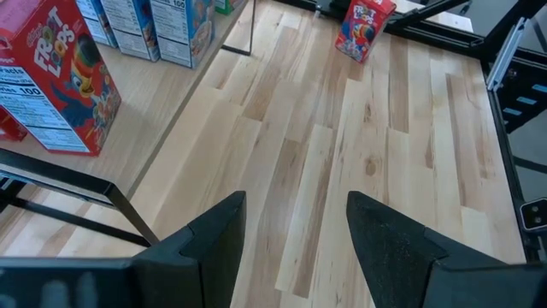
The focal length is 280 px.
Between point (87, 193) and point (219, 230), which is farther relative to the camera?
point (87, 193)

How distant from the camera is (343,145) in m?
0.48

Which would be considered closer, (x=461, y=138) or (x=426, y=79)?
(x=461, y=138)

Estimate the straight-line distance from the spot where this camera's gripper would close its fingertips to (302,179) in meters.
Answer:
0.33

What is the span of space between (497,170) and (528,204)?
8.2cm

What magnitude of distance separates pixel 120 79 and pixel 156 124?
7.6cm

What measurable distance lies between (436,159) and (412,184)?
8.1cm

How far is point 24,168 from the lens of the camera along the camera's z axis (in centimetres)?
20.4

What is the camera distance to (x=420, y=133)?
523mm

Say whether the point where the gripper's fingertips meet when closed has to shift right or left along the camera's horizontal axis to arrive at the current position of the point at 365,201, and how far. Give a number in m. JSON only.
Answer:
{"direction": "right", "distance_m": 0.021}

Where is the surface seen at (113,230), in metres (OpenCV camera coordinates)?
(-0.211, 0.097, 0.358)

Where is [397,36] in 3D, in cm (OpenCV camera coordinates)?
(30.2, -29.7, 68.2)

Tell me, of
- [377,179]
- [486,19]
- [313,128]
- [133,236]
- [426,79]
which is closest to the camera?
[133,236]

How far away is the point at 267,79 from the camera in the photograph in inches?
21.26

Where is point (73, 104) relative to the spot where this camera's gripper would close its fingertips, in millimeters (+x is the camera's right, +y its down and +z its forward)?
(-164, -58, 100)

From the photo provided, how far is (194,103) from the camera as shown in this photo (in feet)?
1.59

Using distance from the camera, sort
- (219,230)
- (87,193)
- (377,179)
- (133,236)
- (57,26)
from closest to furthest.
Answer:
1. (219,230)
2. (57,26)
3. (87,193)
4. (133,236)
5. (377,179)

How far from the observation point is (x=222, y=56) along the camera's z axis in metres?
0.56

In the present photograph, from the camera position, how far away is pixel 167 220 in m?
0.38

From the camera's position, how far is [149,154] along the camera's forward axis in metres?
0.26

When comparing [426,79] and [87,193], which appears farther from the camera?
[426,79]

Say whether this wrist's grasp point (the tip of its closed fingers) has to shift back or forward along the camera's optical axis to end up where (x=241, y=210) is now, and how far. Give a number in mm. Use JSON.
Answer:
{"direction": "back", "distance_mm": 17}

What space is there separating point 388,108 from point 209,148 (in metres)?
0.35

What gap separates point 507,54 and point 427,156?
1.137 ft

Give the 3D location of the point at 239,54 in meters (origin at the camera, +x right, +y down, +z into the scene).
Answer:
(-0.073, -0.209, 0.567)

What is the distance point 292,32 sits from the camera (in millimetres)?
631

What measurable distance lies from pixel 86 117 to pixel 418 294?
258 mm
